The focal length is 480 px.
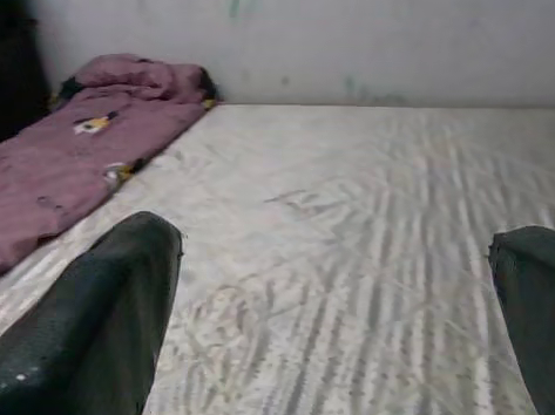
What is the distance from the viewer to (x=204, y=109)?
1.387 meters

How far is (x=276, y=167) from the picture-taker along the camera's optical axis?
1050 mm

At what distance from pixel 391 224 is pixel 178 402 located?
1.480 ft

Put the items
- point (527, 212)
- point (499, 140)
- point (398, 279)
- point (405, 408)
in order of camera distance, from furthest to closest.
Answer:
1. point (499, 140)
2. point (527, 212)
3. point (398, 279)
4. point (405, 408)

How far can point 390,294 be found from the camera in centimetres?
66.1

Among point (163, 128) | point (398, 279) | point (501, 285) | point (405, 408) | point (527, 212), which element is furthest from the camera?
point (163, 128)

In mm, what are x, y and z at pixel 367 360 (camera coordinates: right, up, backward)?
(109, -185, -566)

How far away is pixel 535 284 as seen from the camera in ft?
0.272

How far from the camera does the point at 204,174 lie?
3.466ft

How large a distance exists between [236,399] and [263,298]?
171 millimetres

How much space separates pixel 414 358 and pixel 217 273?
0.325m

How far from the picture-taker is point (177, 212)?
92.1 cm

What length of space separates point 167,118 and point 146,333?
4.171 feet

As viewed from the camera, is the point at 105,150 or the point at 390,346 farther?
the point at 105,150

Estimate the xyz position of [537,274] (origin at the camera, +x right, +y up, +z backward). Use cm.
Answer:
(4.6, -1.2, -8.2)

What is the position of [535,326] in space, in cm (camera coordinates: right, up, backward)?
(4.7, -2.2, -8.4)

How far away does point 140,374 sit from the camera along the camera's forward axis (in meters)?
0.079

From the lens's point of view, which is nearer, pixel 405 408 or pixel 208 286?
pixel 405 408

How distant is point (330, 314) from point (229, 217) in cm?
31.8

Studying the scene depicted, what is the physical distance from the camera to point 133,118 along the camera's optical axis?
4.327 feet

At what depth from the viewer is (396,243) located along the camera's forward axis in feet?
2.506

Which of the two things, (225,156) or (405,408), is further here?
(225,156)

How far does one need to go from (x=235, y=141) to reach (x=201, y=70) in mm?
304
